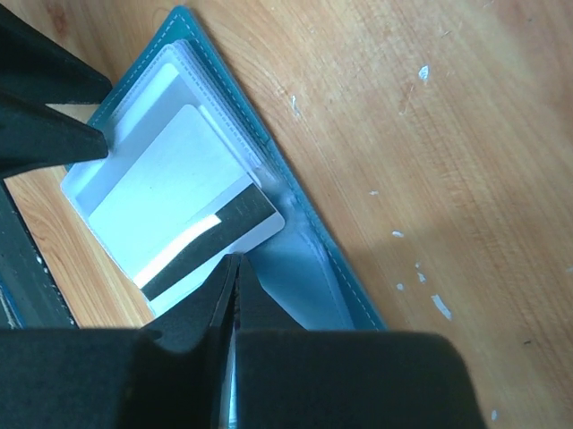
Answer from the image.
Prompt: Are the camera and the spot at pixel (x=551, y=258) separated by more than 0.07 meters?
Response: yes

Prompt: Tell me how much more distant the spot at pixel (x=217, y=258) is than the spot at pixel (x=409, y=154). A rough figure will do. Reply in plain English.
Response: That's about 0.04 meters.

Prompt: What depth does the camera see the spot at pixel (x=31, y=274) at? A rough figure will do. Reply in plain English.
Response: Roughly 0.24 meters.

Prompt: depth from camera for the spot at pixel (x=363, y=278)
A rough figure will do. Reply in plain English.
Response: It's roughly 0.13 meters from the lens.

